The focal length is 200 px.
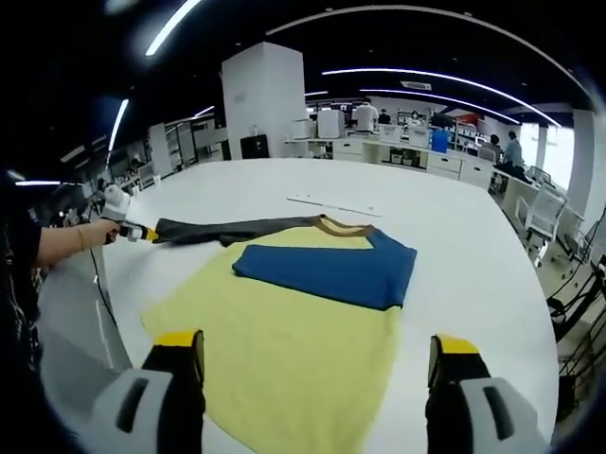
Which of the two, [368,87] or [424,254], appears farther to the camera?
[368,87]

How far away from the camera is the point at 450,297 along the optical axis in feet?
0.791

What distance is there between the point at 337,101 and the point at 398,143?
444.6 centimetres

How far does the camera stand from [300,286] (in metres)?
0.289

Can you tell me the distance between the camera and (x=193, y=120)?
441.1 cm

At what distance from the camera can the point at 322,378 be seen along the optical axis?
0.574 feet

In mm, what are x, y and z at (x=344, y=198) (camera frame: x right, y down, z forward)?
(93, -128, 567)

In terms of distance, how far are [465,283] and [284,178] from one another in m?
0.726

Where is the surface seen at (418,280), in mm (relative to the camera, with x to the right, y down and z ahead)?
(170, 62, 284)

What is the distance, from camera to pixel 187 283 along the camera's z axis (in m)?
0.303

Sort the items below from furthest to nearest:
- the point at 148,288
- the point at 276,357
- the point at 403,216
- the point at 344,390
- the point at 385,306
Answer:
the point at 403,216 → the point at 148,288 → the point at 385,306 → the point at 276,357 → the point at 344,390

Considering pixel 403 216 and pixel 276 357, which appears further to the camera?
pixel 403 216

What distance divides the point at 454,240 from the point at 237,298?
1.463ft

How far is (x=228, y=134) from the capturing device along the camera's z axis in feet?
9.488

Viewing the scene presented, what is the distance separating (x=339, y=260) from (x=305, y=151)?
10.038 ft

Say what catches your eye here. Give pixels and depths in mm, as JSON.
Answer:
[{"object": "white table", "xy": [454, 237], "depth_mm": 370}, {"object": "dark grey sleeve", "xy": [228, 228], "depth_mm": 454}, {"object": "white pillar", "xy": [263, 104], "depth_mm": 2379}, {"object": "thin strip", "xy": [331, 204], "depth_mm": 534}]

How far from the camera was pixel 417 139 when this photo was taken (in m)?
1.838

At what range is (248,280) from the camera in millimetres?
304
